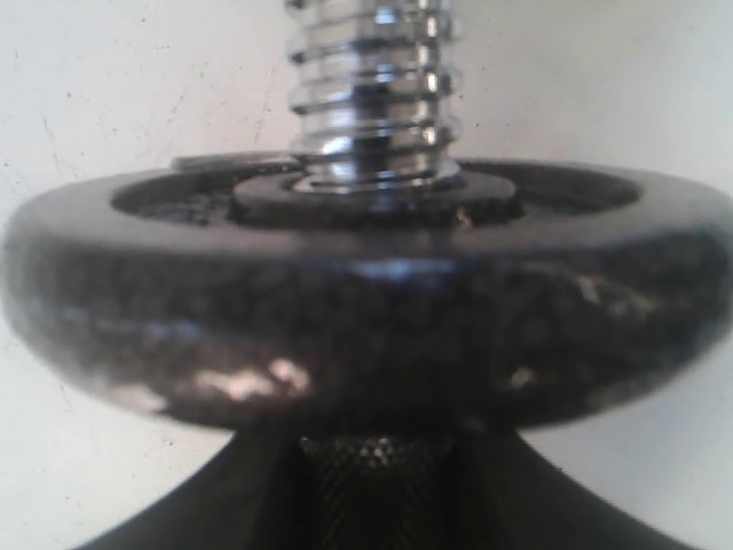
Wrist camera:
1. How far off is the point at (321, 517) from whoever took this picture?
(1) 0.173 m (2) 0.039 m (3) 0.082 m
3
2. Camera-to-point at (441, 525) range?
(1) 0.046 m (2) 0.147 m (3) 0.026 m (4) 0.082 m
4
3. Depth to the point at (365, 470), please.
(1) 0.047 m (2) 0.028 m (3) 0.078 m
3
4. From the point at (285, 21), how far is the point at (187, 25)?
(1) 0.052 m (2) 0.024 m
2
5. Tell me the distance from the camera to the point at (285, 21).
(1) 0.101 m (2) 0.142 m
2
